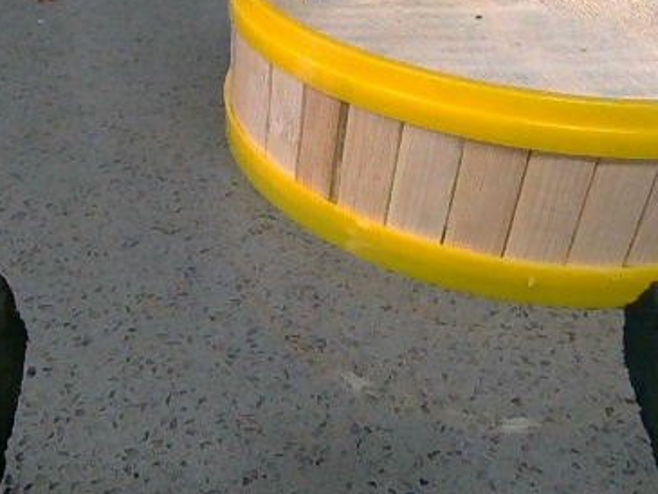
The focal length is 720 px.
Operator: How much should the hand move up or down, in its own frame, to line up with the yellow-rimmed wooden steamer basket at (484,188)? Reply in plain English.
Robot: Go 35 millimetres down.
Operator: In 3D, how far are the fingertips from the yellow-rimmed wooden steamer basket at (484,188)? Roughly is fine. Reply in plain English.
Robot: Close to 116 millimetres.
